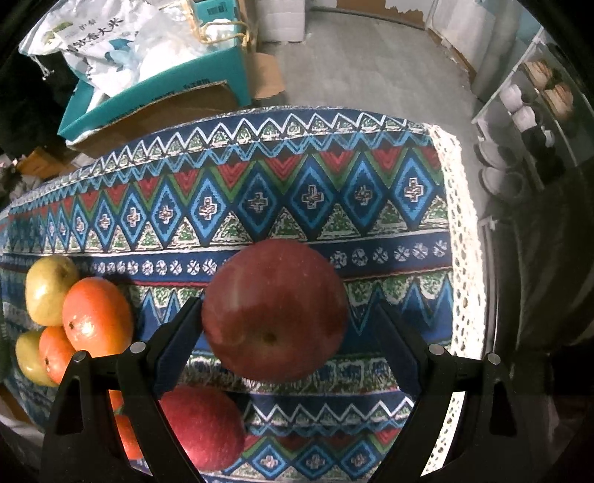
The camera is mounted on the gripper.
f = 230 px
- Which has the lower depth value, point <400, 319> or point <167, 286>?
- point <400, 319>
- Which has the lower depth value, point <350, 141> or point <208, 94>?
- point <350, 141>
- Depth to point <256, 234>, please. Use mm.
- 153 millimeters
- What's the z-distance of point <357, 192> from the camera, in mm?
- 144 millimeters
